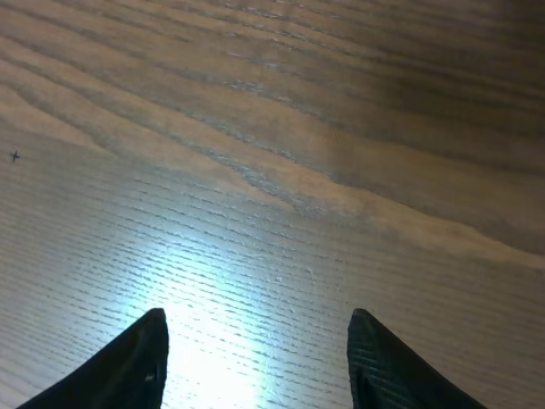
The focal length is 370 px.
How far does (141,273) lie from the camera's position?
0.681 ft

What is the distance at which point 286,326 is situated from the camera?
7.98 inches

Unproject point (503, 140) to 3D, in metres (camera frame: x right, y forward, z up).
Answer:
(0.111, 0.181, 0.031)

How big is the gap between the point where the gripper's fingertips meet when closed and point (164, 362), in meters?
0.024

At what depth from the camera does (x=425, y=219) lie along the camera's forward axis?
0.189m

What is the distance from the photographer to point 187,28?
18.9cm

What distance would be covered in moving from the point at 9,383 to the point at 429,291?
0.259m

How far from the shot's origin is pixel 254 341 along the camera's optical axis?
0.674 feet

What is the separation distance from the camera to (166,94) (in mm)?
194

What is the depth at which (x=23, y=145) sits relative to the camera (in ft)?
0.675

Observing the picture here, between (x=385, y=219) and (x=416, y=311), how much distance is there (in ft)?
0.168

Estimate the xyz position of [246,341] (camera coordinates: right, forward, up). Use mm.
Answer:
(-14, 206, -77)

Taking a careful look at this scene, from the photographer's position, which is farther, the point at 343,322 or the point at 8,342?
the point at 8,342

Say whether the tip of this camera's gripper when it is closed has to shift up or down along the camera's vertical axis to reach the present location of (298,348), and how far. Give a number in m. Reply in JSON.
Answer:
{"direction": "down", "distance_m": 0.045}

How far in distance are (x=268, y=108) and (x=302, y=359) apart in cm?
13.7

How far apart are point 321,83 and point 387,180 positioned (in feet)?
0.193

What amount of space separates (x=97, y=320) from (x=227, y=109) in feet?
0.476

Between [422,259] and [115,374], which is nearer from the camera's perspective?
[115,374]

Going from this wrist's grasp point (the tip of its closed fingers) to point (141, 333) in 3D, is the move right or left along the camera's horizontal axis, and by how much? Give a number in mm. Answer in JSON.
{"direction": "left", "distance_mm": 23}

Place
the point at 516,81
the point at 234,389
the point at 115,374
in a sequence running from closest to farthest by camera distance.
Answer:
1. the point at 115,374
2. the point at 516,81
3. the point at 234,389

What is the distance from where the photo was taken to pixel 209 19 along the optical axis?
7.38 inches

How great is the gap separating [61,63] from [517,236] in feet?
0.839

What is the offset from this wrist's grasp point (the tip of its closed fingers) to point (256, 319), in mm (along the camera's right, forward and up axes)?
(-5, 109, -29)

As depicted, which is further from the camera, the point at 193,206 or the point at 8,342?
the point at 8,342

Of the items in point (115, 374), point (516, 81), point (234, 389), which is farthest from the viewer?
point (234, 389)

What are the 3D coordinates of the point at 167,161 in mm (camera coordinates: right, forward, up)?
(-57, 198, 23)

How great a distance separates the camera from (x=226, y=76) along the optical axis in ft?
0.623
